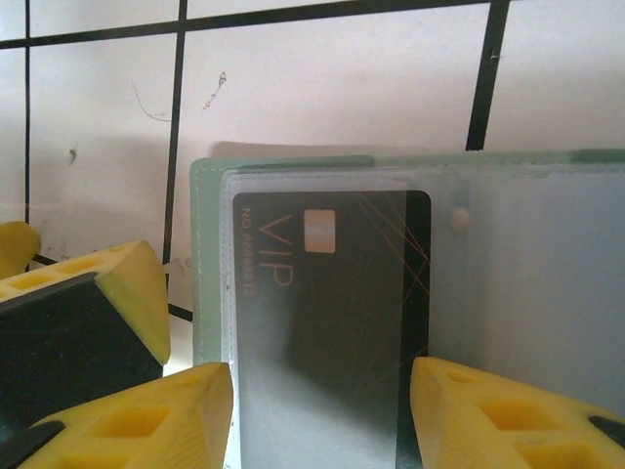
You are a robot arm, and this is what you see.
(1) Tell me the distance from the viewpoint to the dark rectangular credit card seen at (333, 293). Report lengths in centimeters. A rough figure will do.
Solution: 10
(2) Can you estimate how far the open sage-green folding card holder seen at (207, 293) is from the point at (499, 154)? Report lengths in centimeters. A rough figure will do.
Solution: 10
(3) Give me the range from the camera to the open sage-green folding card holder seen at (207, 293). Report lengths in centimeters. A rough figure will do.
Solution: 13
